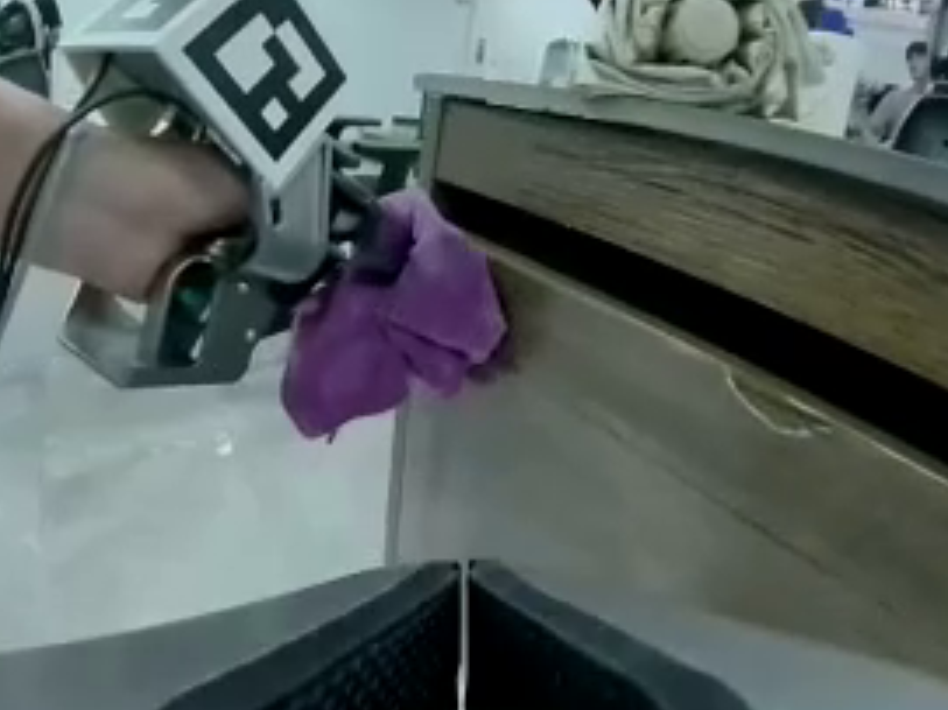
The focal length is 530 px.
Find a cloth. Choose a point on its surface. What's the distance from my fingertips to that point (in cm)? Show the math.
Where the fingertips would meet: pixel (428, 549), depth ~ 10.7 cm
Cloth: pixel (400, 320), depth ~ 27.9 cm
Forward = object depth - fingertip depth = 27.9 - 10.7 = 17.2 cm
Right of the fingertips ~ -2.5 cm
Down from the fingertips ~ -4.3 cm
Distance = sqrt(forward**2 + right**2 + down**2) = sqrt(17.2**2 + (-2.5)**2 + (-4.3)**2) = 17.9 cm
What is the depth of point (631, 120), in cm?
20.9
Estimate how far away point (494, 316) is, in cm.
29.0
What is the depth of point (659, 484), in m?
0.23
